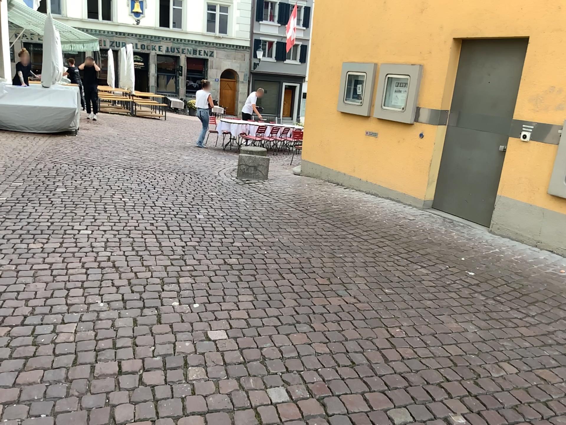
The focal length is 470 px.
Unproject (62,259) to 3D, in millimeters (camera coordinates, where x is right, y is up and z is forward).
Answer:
(-1580, -337, 3438)

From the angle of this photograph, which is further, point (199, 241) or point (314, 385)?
point (199, 241)

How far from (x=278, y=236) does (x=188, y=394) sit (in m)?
2.55

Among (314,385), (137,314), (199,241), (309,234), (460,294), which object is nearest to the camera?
(314,385)

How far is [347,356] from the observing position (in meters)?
2.49

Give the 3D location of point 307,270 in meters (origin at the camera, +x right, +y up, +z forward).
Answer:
(0.23, -0.45, 3.71)

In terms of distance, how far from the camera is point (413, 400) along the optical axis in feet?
7.14

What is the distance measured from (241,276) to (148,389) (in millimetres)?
1430

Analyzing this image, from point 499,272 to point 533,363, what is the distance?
1.54m

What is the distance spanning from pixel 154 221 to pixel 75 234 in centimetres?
78

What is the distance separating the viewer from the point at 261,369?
7.52 feet

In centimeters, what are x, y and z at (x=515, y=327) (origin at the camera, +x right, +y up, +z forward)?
(153, -74, 304)

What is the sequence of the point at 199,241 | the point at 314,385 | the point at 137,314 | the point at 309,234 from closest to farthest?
the point at 314,385, the point at 137,314, the point at 199,241, the point at 309,234

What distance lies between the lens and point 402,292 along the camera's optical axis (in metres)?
3.44

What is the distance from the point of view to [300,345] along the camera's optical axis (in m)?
2.55

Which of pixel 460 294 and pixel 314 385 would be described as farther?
pixel 460 294

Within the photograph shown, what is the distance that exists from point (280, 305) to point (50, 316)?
1.34 meters

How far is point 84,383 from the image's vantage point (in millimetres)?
2064

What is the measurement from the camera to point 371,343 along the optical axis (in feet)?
8.71

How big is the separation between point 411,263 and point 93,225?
284 cm

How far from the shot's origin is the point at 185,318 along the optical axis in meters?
2.71

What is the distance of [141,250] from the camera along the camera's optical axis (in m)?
3.75

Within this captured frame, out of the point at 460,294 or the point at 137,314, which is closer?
the point at 137,314
